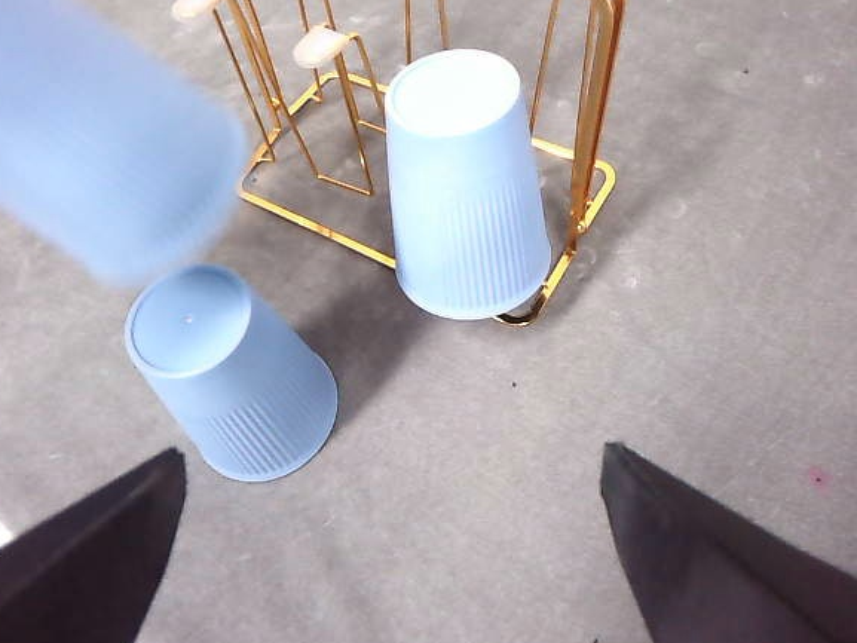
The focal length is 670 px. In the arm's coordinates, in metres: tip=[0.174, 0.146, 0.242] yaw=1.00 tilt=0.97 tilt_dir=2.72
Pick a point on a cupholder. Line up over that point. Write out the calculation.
Cupholder: pixel (323, 232)
Going straight down, the gripper lands at: (490, 640)
Offset right in the picture: about -0.090 m
Offset up in the picture: about 0.236 m
Picture right, in the arm's axes = (cos(yaw), sin(yaw)) = (cos(1.00), sin(1.00)) = (0.540, 0.841)
Picture up, in the arm's axes = (-sin(yaw), cos(yaw)) = (-0.841, 0.540)
Move = offset right * picture right + offset up * picture up = -0.090 * (0.540, 0.841) + 0.236 * (-0.841, 0.540) = (-0.247, 0.052) m
Target = tip + move = (0.174, 0.146) + (-0.247, 0.052) = (-0.073, 0.198) m
Distance to move = sqrt((-0.247)^2 + 0.052^2) = 0.252 m
Lined up before moving (within 0.02 m)? 0.252 >= 0.02, so no
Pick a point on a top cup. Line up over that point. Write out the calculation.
Top cup: pixel (468, 181)
Going straight down, the gripper lands at: (490, 640)
Offset right in the picture: about 0.012 m (as if seen from straight overhead; perspective puts the point's pixel left of the landing spot)
Offset up in the picture: about 0.154 m
Picture right, in the arm's axes = (cos(yaw), sin(yaw)) = (cos(1.00), sin(1.00)) = (0.540, 0.841)
Picture up, in the arm's axes = (-sin(yaw), cos(yaw)) = (-0.841, 0.540)
Move = offset right * picture right + offset up * picture up = 0.012 * (0.540, 0.841) + 0.154 * (-0.841, 0.540) = (-0.123, 0.093) m
Target = tip + move = (0.174, 0.146) + (-0.123, 0.093) = (0.051, 0.239) m
Distance to move = sqrt((-0.123)^2 + 0.093^2) = 0.154 m
Lined up before moving (within 0.02 m)? 0.154 >= 0.02, so no
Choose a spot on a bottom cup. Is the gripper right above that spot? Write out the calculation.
Bottom cup: pixel (232, 373)
Going straight down, the gripper lands at: (490, 640)
Offset right in the picture: about -0.096 m
Offset up in the picture: about 0.090 m
Picture right, in the arm's axes = (cos(yaw), sin(yaw)) = (cos(1.00), sin(1.00)) = (0.540, 0.841)
Picture up, in the arm's axes = (-sin(yaw), cos(yaw)) = (-0.841, 0.540)
Move = offset right * picture right + offset up * picture up = -0.096 * (0.540, 0.841) + 0.090 * (-0.841, 0.540) = (-0.128, -0.032) m
Target = tip + move = (0.174, 0.146) + (-0.128, -0.032) = (0.046, 0.114) m
Distance to move = sqrt((-0.128)^2 + (-0.032)^2) = 0.132 m
Lined up (within 0.02 m)? 0.132 >= 0.02, so no
